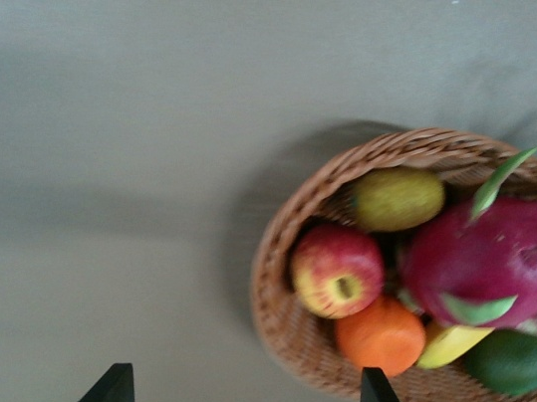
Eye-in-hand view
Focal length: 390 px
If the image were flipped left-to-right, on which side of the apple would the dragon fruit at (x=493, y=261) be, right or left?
left

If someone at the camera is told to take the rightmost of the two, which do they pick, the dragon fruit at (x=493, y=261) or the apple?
the dragon fruit

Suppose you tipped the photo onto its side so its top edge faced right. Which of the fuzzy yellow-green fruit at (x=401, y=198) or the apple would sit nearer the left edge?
the apple

